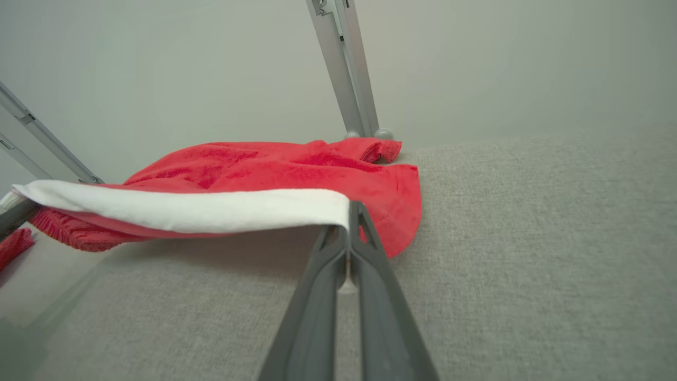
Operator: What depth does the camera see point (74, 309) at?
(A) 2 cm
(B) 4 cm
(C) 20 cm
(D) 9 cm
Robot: (C)
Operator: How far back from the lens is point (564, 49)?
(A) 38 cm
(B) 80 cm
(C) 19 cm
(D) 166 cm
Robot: (A)
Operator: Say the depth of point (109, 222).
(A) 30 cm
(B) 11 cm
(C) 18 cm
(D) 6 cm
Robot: (C)
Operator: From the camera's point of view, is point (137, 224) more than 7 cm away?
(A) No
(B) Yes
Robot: (B)
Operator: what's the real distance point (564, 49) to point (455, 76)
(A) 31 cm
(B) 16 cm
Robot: (B)
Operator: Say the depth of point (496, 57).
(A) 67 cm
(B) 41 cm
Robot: (B)
